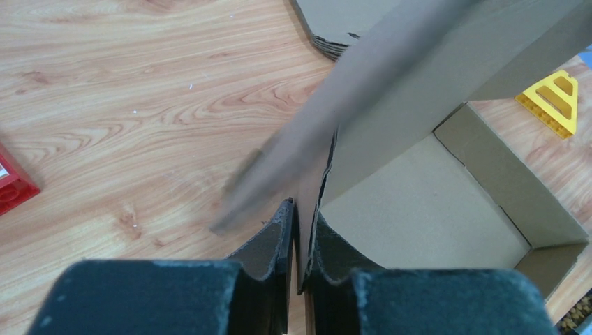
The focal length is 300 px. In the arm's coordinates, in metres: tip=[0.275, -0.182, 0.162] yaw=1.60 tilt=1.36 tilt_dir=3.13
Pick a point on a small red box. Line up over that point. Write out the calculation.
Small red box: at (19, 188)
Spot straight below the gripper: (265, 259)
Error right in the image: about -0.205 m
Error up in the image: about 0.042 m
Image right, in the arm's axes = (cos(yaw), sin(yaw)) = (cos(1.60), sin(1.60)) = (-0.029, 1.000)
Image up, in the arm's axes = (-sin(yaw), cos(yaw)) = (-1.000, -0.029)
Move = error right * image right + error up * image up = -0.205 * (-0.029, 1.000) + 0.042 * (-1.000, -0.029) = (-0.036, -0.206) m
Target = tip + move = (0.275, -0.182) + (-0.036, -0.206) = (0.239, -0.388) m
Distance to move = sqrt((-0.036)^2 + (-0.206)^2) = 0.209 m
Lined up before moving (within 0.02 m)? 0.209 >= 0.02, so no
